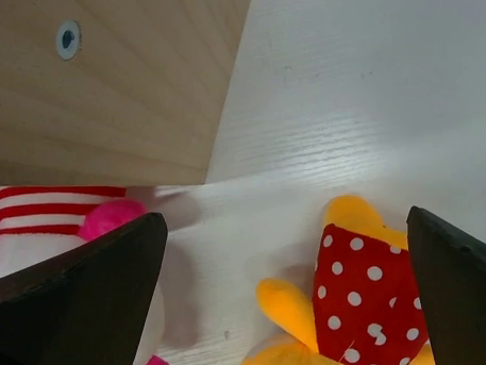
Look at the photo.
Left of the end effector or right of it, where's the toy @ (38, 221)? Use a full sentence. Relative to the gripper, the toy @ (38, 221) is on the left.
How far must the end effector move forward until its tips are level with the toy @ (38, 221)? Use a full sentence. Along the tool axis, the toy @ (38, 221) sits beyond the tool tip by 1.9 inches.
